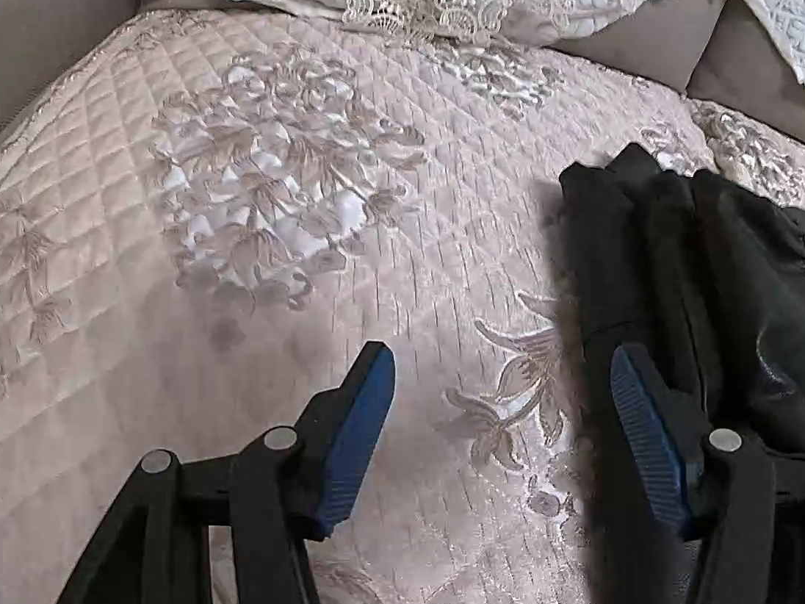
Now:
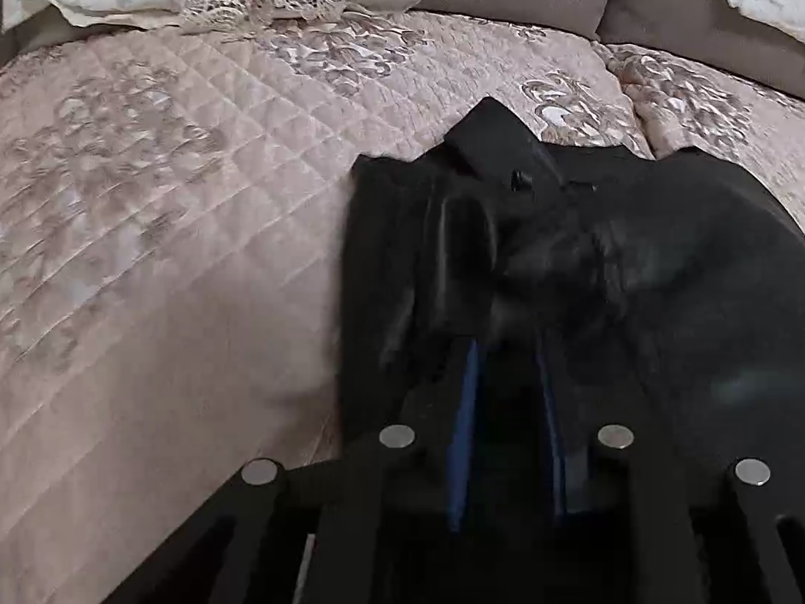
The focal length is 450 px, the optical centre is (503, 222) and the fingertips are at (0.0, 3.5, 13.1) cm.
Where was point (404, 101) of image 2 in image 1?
[559, 131]
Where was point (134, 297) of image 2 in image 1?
[369, 254]
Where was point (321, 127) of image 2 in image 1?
[501, 141]
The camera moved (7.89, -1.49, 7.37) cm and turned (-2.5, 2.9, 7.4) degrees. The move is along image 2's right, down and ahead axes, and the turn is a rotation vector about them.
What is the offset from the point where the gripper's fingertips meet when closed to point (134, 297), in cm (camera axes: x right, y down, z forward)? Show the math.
Same point in image 1: (369, 254)
Lens distortion: too large to triangulate
Estimated depth ~ 13.9 cm
Right of the camera ~ -15.5 cm
Down from the camera ~ 3.1 cm
From the fingertips = (right, down, depth) - fingertips = (-15.5, 3.1, 13.9) - (0.0, 3.5, 13.1) = (-15.5, -0.4, 0.8) cm
Would closing now pinch that exact spot? no
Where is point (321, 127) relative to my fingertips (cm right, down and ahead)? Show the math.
Same point in image 1: (501, 141)
Lens distortion: too large to triangulate
Estimated depth ~ 23.6 cm
Right of the camera ~ -10.3 cm
Down from the camera ~ -5.4 cm
From the fingertips = (right, down, depth) - fingertips = (-10.3, -5.4, 23.6) - (0.0, 3.5, 13.1) = (-10.3, -8.9, 10.5) cm
Would closing now pinch that exact spot? no
